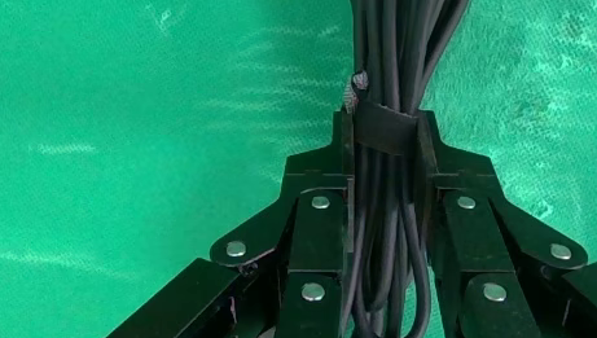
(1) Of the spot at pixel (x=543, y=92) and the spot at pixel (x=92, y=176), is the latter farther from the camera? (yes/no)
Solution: Yes.
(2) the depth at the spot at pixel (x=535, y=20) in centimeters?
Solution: 16.4 centimetres.
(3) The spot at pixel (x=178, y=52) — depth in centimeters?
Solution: 18.5 centimetres.
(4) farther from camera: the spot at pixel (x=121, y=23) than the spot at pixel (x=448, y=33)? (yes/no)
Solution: Yes.
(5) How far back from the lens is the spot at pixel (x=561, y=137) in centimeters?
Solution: 17.2 centimetres.
